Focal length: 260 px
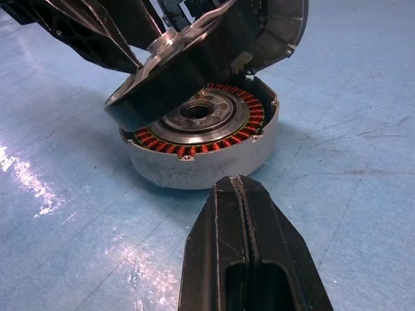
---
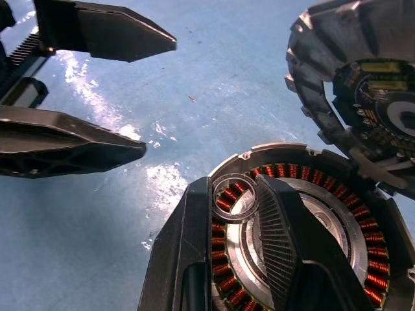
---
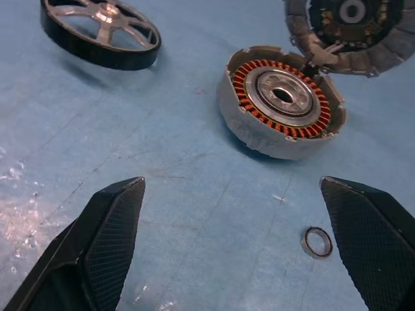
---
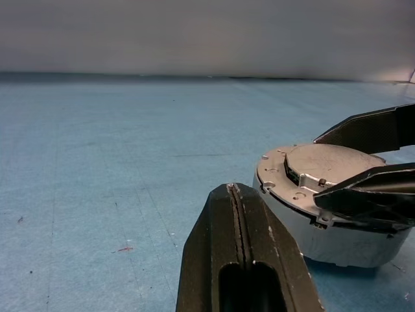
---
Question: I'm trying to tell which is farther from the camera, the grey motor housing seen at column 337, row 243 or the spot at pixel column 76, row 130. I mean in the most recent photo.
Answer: the spot at pixel column 76, row 130

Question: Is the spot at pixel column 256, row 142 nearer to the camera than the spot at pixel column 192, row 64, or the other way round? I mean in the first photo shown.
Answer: the spot at pixel column 192, row 64

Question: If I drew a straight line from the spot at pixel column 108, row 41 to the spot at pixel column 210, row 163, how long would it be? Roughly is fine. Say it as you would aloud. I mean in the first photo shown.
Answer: seven centimetres

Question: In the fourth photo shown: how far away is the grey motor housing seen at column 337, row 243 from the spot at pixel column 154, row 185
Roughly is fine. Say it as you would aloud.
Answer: fourteen centimetres

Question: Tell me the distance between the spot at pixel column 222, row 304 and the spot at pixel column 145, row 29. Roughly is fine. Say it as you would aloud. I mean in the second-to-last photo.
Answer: twenty-three centimetres

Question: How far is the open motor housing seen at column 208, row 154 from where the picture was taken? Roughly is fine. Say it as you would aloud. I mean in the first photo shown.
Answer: twelve centimetres

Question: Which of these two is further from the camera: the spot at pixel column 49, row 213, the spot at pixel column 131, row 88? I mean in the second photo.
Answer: the spot at pixel column 131, row 88

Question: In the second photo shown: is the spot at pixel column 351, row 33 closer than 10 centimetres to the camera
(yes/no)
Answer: yes

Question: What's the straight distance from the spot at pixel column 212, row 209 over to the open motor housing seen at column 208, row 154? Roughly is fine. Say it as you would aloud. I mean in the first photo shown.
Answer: five centimetres

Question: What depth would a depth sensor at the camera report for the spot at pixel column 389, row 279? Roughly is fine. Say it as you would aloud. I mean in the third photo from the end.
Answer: ten centimetres

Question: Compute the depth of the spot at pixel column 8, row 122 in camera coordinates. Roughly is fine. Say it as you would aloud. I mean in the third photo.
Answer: eighteen centimetres

